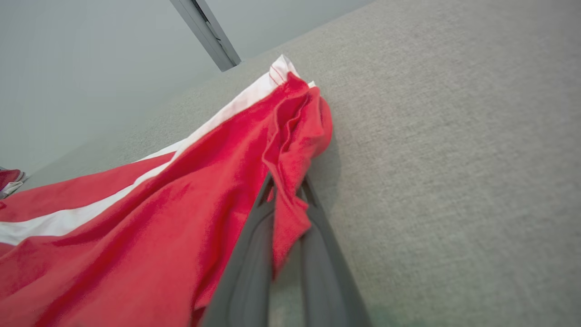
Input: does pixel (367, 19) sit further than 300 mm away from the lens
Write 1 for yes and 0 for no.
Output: 0
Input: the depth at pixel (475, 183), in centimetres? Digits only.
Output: 10.5
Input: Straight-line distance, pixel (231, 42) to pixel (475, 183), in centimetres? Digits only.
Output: 57.3
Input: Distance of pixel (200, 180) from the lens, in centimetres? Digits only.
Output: 15.4
